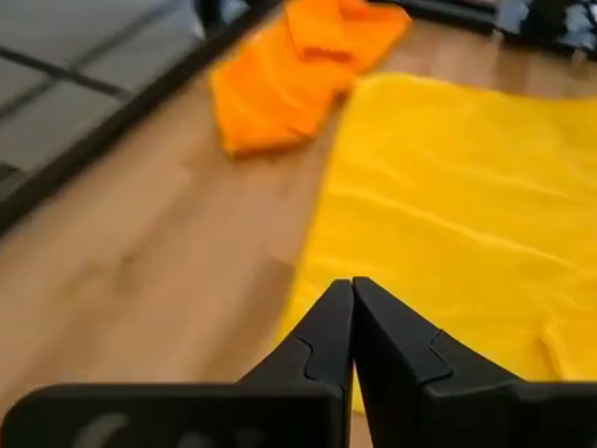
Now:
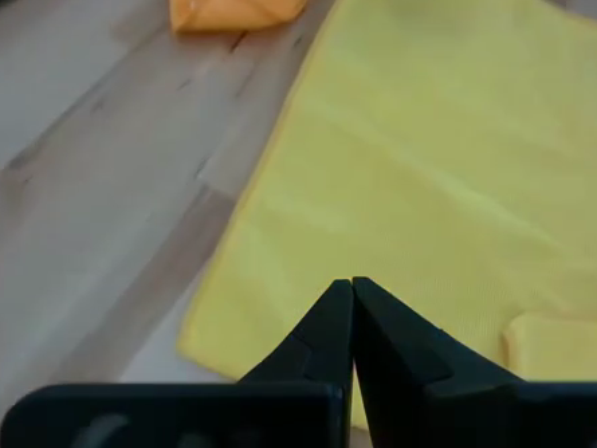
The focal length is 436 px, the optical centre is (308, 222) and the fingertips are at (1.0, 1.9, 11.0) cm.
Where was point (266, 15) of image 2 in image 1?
[293, 132]
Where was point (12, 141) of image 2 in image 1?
[119, 247]
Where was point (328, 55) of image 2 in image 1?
[346, 152]
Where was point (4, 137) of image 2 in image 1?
[113, 244]
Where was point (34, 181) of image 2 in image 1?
[137, 274]
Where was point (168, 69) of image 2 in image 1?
[226, 184]
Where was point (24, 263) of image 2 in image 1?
[138, 332]
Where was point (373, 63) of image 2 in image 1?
[382, 154]
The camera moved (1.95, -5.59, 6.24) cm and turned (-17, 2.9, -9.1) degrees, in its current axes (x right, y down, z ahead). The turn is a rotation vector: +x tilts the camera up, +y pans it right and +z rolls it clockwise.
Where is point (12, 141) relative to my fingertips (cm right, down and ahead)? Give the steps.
In image 1: (119, 247)
Lens distortion: small
Without the rotation = (119, 247) rotated by (17, -2.9, 9.1) degrees = (93, 80)
Disparity in x = 93 - 12 = 81 px
Pixels from centre = 93 - 308 = -215 px
Depth = (focal length × move right - pixels from centre × move ahead) / disparity = (436 × 1.95 - (-215) × 6.24) / 81 = (850.2 - (-1341.6)) / 81 = 2191.8 / 81 = 27.1 cm
Right of the camera ≈ -18.7 cm
Down from the camera ≈ -5.1 cm
Offset = (right, down, depth) - fingertips = (-18.7, -5.1, 27.1) - (1.0, 1.9, 11.0) = (-19.7, -7.0, 16.1) cm
Would the fingertips close on that exact spot? no
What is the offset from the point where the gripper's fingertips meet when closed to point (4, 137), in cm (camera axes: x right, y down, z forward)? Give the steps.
In image 1: (113, 244)
Lens distortion: small
Without the rotation = (113, 244) rotated by (17, -2.9, 9.1) degrees = (87, 76)
Disparity in x = 87 - 4 = 83 px
Pixels from centre = 87 - 308 = -221 px
Depth = (focal length × move right - pixels from centre × move ahead) / disparity = (436 × 1.95 - (-221) × 6.24) / 83 = (850.2 - (-1379.04)) / 83 = 2229.24 / 83 = 26.9 cm
Right of the camera ≈ -19.0 cm
Down from the camera ≈ -5.3 cm
Offset = (right, down, depth) - fingertips = (-19.0, -5.3, 26.9) - (1.0, 1.9, 11.0) = (-20.0, -7.2, 15.9) cm
Would the fingertips close on that exact spot? no
